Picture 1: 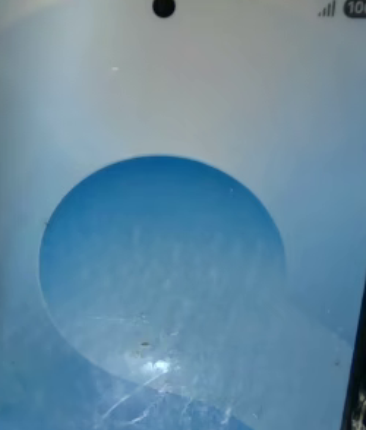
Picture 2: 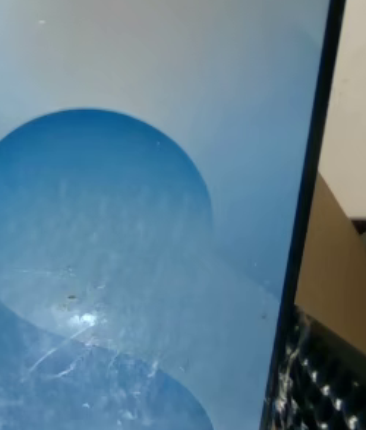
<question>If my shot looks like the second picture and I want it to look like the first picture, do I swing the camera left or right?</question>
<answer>left</answer>
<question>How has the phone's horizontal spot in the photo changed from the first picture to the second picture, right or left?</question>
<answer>left</answer>
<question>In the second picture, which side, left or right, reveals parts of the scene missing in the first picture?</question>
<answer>right</answer>
